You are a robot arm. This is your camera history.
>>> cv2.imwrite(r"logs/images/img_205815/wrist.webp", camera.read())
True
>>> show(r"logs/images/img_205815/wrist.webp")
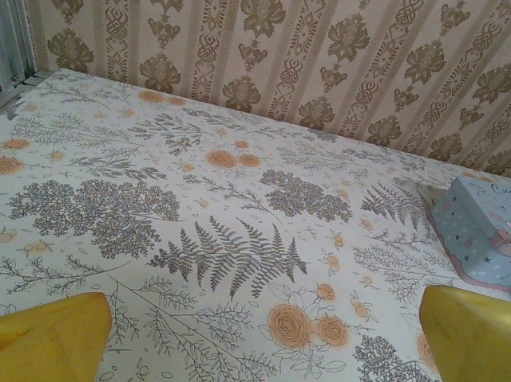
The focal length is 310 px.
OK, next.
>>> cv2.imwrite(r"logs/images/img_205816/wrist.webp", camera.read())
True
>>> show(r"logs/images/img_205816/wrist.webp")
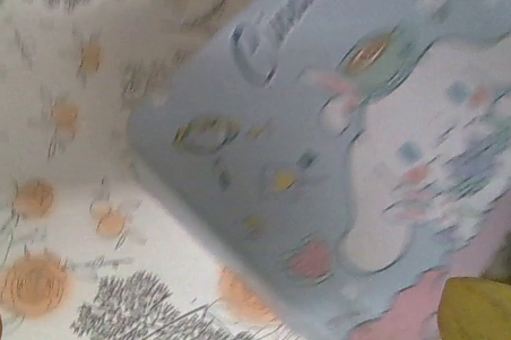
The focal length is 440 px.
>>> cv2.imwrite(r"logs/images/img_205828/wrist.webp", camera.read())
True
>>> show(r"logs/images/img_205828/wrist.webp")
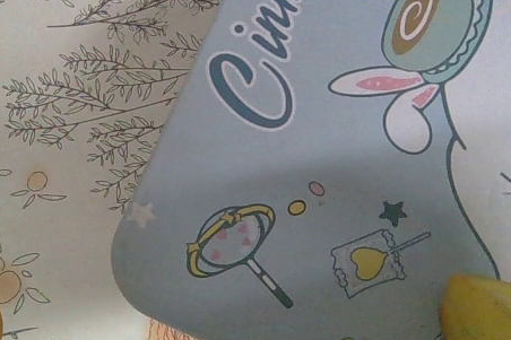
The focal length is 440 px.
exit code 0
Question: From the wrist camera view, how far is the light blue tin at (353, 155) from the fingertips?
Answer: 4.4 cm

